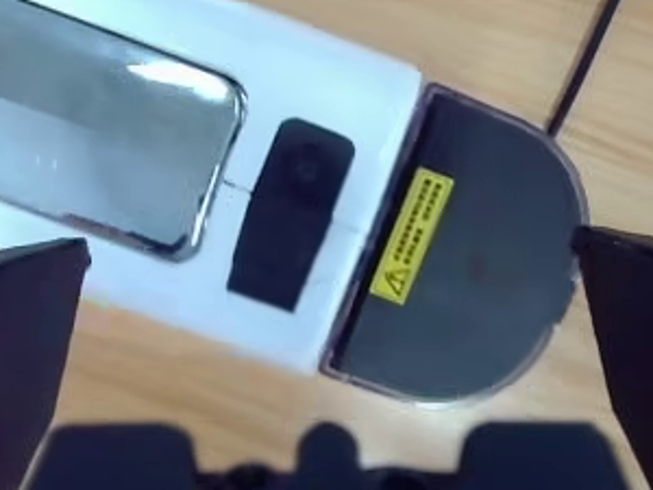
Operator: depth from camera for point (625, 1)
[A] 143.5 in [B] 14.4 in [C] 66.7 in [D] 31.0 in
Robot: [B]
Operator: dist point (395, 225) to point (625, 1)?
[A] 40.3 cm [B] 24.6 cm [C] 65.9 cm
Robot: [B]
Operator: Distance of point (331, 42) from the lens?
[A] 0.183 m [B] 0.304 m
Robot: [A]
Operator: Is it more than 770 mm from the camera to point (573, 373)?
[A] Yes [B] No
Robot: [B]
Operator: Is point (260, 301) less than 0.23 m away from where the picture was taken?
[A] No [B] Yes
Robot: [B]
